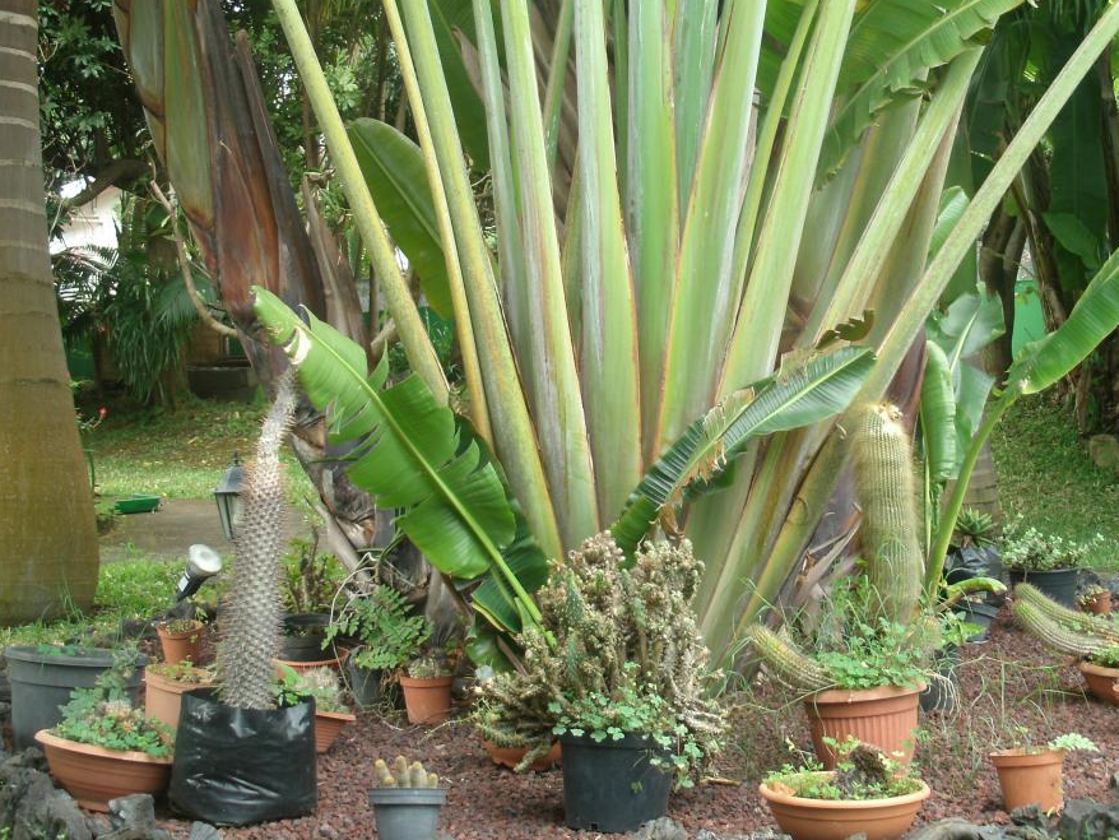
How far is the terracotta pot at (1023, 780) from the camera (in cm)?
421.1
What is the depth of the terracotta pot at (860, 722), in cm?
439.8
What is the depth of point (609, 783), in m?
3.980
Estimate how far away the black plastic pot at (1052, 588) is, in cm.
675.4
